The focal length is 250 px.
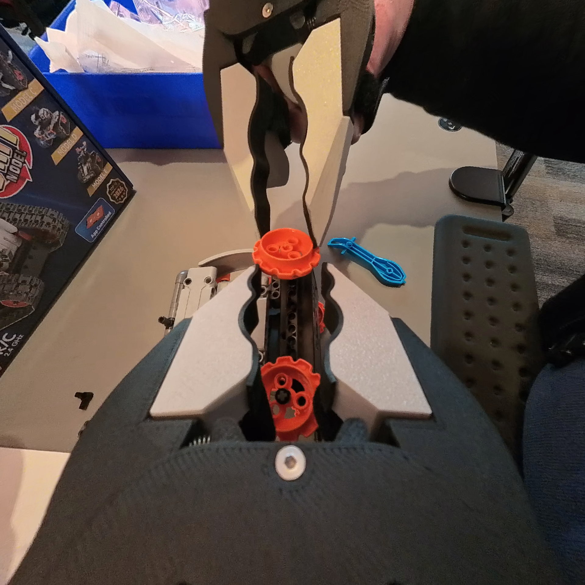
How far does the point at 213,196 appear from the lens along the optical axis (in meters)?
0.34

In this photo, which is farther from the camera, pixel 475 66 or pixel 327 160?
pixel 475 66

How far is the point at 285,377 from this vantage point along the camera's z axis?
0.13 meters

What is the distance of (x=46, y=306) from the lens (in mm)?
277

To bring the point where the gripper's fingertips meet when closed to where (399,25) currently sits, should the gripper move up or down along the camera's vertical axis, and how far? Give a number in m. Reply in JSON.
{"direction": "up", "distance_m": 0.153}

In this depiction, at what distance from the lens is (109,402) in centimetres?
6.4

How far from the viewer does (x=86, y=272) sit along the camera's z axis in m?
0.30

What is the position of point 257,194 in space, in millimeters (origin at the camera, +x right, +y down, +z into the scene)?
(-21, -60, 150)

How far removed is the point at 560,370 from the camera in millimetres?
181

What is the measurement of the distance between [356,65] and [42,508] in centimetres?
38.9

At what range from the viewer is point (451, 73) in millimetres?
189

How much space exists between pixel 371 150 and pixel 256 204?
30.4 centimetres

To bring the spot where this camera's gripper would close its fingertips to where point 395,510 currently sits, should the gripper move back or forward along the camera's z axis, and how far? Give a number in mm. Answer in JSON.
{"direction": "back", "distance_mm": 109}

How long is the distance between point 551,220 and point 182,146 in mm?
2052

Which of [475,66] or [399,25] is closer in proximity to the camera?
[399,25]

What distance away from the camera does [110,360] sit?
259 mm

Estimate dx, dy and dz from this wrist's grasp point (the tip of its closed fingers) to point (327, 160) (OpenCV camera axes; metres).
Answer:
(0.018, -0.052, -0.026)

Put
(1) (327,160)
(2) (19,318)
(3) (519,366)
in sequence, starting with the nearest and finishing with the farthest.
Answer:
1. (1) (327,160)
2. (3) (519,366)
3. (2) (19,318)

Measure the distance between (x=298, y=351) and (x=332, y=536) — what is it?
0.354 ft

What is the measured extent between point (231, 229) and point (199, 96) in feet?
0.53

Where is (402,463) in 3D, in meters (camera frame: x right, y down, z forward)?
(0.022, 0.034, 0.049)

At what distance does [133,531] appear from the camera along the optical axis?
1.61 inches

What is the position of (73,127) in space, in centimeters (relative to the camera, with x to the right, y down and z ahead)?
(-22.8, -17.3, 25.6)

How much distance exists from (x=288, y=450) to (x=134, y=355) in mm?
269

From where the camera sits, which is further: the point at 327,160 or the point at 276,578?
the point at 327,160

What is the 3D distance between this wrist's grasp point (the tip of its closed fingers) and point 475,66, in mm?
208

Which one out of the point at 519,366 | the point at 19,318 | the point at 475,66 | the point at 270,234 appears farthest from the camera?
the point at 19,318
